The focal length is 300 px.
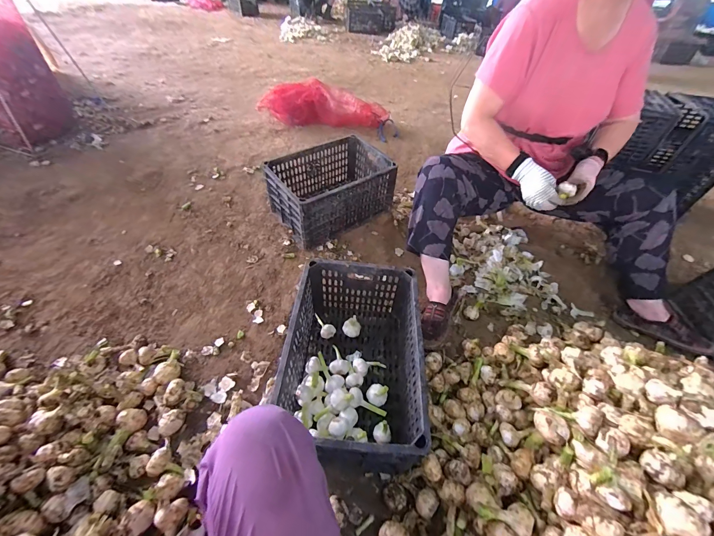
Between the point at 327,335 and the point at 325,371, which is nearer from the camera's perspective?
the point at 325,371

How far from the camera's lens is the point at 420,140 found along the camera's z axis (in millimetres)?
1743

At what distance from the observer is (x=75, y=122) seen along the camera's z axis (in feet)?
4.74

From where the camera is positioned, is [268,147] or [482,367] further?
[268,147]

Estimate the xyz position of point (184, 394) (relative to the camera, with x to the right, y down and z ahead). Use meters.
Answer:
(-0.425, 0.311, 0.743)

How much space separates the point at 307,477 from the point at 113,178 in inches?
58.60

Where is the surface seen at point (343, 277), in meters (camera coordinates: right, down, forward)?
(-0.037, 0.025, 0.834)

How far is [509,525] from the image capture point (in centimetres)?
53.5

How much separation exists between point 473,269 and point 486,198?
0.27 m

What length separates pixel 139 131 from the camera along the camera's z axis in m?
1.55

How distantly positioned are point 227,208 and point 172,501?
1.01 m

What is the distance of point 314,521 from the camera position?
1.145ft

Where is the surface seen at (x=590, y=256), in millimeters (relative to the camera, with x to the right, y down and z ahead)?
(907, -46, 1169)

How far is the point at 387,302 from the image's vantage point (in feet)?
2.98

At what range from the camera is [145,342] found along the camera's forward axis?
830 millimetres

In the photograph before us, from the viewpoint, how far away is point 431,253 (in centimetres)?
91.8

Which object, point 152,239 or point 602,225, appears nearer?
point 602,225

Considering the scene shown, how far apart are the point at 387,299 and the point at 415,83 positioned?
7.085ft

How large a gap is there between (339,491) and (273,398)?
0.28 meters

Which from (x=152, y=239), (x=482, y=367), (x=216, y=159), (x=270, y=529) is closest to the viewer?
(x=270, y=529)

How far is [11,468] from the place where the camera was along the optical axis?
54.7cm

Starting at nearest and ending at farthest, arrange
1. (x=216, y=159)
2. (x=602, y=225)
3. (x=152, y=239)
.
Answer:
(x=602, y=225) < (x=152, y=239) < (x=216, y=159)

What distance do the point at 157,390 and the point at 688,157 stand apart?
1950 mm
